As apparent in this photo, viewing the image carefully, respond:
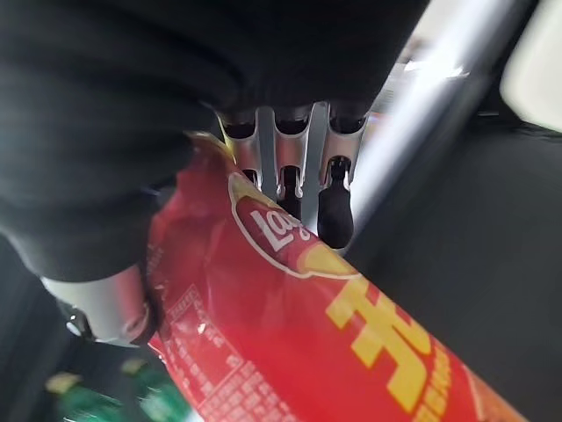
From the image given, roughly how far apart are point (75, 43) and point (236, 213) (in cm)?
5.2

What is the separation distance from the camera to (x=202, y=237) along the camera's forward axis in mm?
80

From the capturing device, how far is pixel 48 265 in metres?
0.066

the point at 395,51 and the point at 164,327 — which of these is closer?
the point at 395,51

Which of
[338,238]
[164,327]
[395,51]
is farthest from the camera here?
[338,238]

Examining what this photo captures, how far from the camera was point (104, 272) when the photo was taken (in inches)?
2.68

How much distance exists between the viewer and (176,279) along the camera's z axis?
0.083 metres

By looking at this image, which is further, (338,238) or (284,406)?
(338,238)

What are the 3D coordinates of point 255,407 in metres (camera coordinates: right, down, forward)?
(-0.003, 0.050, 0.076)

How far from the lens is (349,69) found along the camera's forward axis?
6.7cm

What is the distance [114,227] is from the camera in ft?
0.203

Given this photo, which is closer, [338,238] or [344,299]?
[344,299]

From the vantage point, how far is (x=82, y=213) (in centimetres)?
5.7

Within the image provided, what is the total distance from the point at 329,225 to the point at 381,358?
0.067m

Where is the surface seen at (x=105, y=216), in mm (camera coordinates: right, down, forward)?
(-35, -2, 60)

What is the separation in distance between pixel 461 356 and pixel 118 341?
373 mm

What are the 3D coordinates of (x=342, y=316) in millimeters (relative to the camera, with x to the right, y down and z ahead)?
(22, 27, 80)

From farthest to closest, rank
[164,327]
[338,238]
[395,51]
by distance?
1. [338,238]
2. [164,327]
3. [395,51]

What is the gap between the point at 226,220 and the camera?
0.268ft

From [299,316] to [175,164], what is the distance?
0.172 ft

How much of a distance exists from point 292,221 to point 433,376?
0.187ft

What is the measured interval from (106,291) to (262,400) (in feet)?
0.171

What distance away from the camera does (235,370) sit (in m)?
0.082
